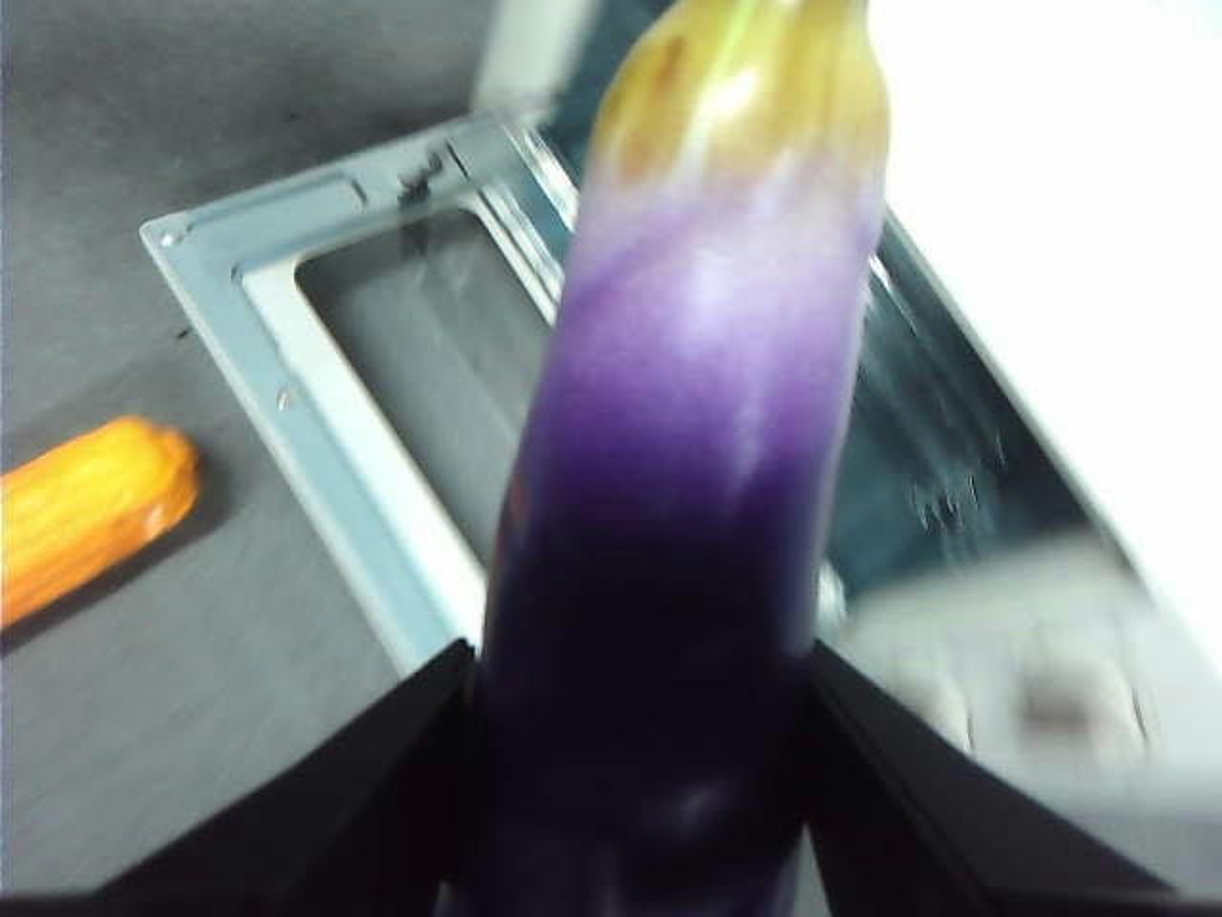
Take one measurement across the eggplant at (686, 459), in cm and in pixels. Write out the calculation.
Actual span ~ 3.4 cm
Opposite edges: (524, 437), (834, 479)
Span in the image = sqrt((834 - 524)**2 + (479 - 437)**2) = 313 px
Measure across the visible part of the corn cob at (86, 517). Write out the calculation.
Actual span ~ 4.6 cm
Opposite edges: (47, 452), (115, 567)
Span in the image = sqrt((115 - 47)**2 + (567 - 452)**2) = 134 px
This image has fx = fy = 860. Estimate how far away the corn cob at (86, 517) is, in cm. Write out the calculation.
Depth = focal length * actual span / span in the image = 860 * 4.6 / 134 = 29.5 cm
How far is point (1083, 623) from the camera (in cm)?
26.8
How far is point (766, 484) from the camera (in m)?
0.09
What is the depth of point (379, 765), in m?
0.09
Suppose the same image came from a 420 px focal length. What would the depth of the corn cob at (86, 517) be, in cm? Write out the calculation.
Depth = focal length * actual span / span in the image = 420 * 4.6 / 134 = 14.4 cm
